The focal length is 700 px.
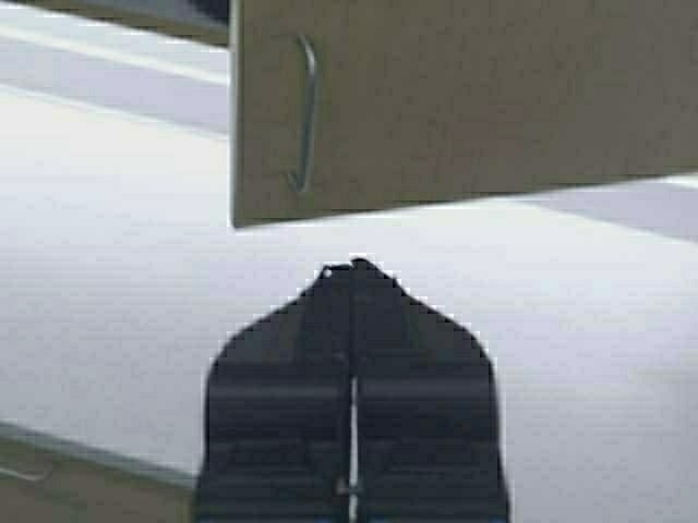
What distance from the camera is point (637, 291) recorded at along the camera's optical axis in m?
0.911

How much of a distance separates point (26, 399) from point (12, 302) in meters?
0.129

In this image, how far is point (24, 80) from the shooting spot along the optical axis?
1.036 m

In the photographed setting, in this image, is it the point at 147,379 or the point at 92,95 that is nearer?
the point at 147,379

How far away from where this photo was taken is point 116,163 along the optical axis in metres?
0.926

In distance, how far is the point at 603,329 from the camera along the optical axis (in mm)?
849

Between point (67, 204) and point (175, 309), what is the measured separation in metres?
0.221

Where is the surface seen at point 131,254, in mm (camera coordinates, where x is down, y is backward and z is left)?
(12, -811, 288)

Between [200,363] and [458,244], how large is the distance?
373 millimetres

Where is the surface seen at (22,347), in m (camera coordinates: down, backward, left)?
(0.103, -0.696, 0.357)

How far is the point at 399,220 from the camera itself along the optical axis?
935mm

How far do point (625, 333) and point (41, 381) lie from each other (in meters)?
0.647

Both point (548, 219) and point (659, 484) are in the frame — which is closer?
point (659, 484)

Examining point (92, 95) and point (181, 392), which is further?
point (92, 95)

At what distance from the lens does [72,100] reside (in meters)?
1.016

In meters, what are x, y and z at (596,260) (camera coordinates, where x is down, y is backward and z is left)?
(0.022, -0.943, -0.290)

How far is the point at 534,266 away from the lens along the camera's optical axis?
91.4 centimetres

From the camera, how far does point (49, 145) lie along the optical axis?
93.3cm

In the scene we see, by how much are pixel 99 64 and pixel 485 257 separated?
607 mm

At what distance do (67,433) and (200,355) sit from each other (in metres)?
0.144

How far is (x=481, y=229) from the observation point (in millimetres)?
955
